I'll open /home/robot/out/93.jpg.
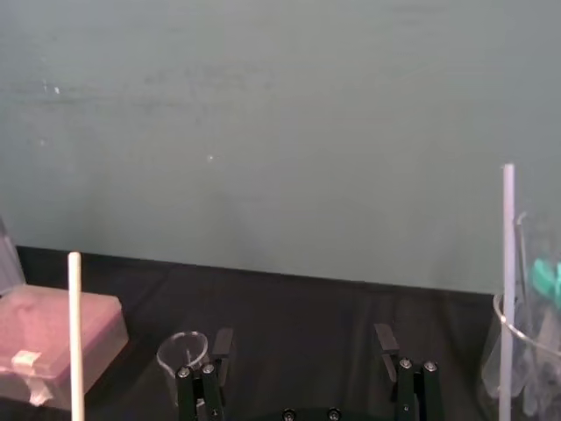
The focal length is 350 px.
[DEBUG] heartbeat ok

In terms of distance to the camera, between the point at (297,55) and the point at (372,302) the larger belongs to the point at (297,55).
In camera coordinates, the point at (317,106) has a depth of 23.7 in.
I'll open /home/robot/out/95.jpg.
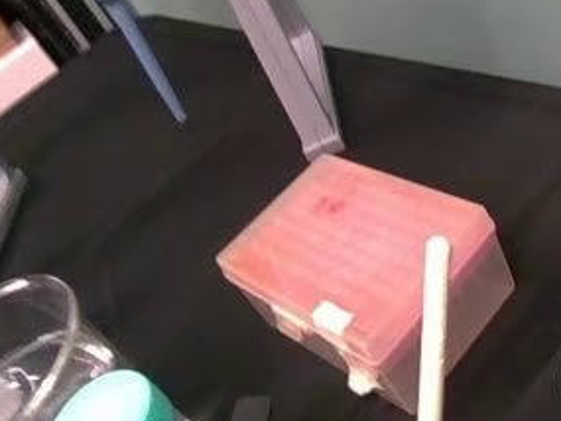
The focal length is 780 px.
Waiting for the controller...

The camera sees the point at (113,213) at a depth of 23.4 in.
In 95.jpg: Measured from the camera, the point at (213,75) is 27.0 in away.
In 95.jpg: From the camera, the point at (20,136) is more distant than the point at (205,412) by 14.9 in.
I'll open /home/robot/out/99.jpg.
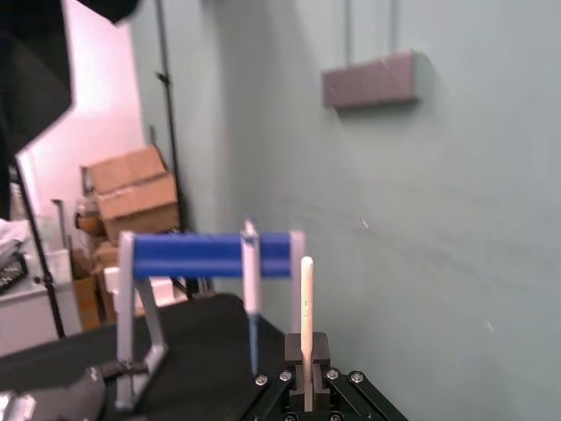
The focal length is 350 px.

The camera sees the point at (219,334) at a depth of 30.3 in.
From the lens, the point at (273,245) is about 21.9 in away.
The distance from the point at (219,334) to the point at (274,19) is 36.0 in.
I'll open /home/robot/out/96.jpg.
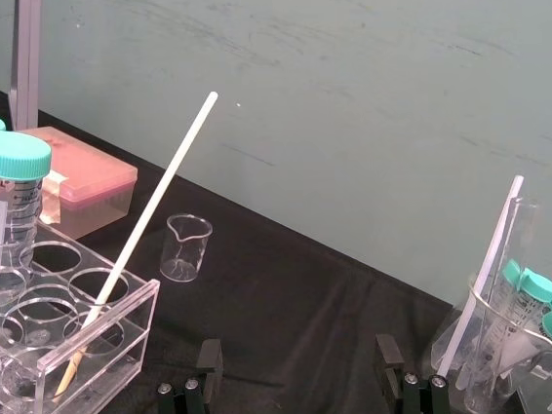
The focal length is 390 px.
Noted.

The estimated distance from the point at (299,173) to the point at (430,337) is 17.2 in.
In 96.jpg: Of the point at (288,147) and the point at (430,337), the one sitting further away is the point at (288,147).
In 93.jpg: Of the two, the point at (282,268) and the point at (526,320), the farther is the point at (282,268).
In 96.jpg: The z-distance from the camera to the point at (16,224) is 8.2 in.
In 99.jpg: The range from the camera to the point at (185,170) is 77.1 in.
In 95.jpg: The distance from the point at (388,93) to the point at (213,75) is 8.0 in.
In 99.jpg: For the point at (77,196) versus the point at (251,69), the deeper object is the point at (77,196).
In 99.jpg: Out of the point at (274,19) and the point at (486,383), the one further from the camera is the point at (274,19).
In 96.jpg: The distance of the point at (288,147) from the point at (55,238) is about 22.0 in.
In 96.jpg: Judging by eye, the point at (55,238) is 9.3 in from the camera.
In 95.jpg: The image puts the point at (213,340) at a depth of 17.4 in.
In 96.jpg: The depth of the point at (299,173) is 30.0 in.
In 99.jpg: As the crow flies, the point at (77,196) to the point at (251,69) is 75.9 in.
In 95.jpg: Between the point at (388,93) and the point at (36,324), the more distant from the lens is the point at (388,93).
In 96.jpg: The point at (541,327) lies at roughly 10.9 in from the camera.
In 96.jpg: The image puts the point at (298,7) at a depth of 26.5 in.
